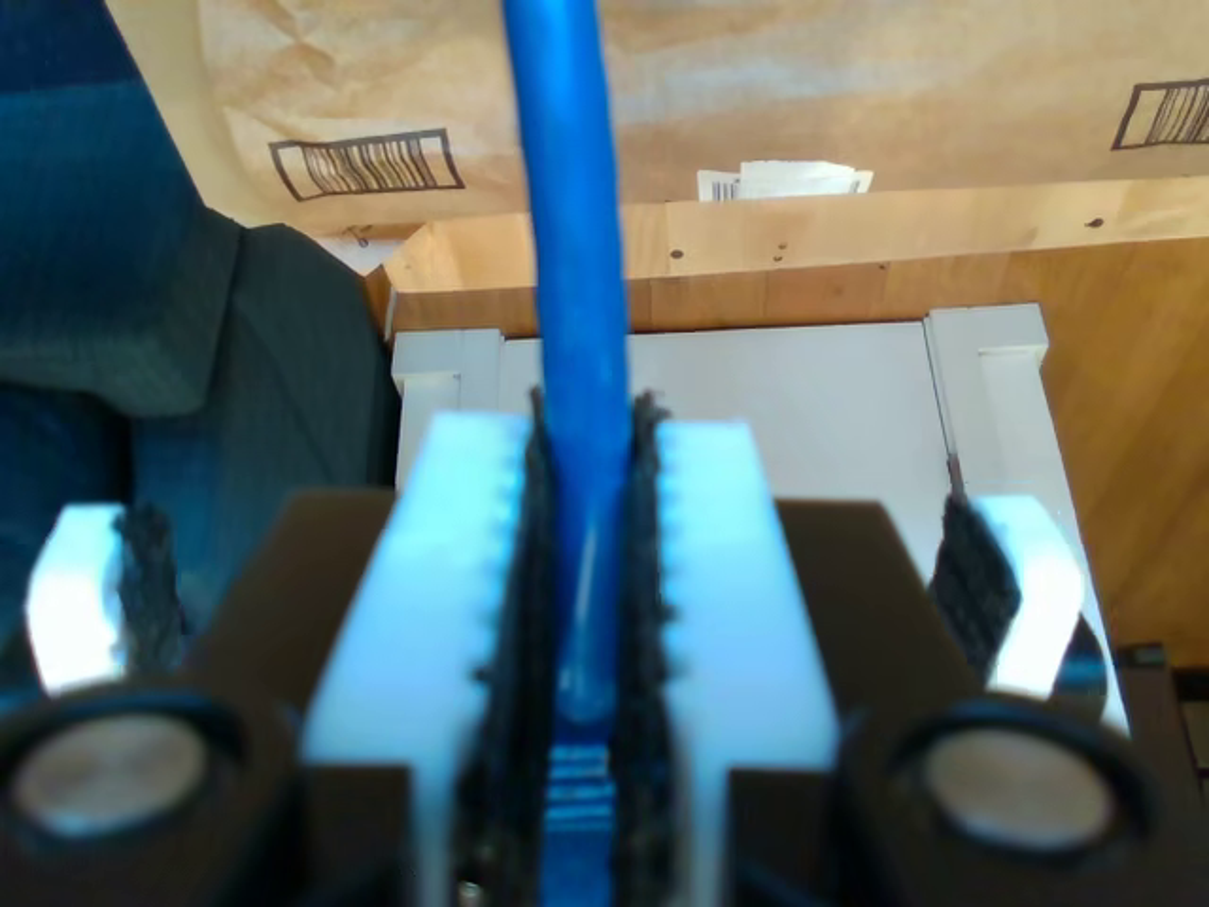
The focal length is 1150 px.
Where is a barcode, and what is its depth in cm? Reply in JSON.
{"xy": [408, 161], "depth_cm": 47.6}
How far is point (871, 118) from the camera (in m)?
0.470
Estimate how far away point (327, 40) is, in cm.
43.7
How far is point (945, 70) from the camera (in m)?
0.451
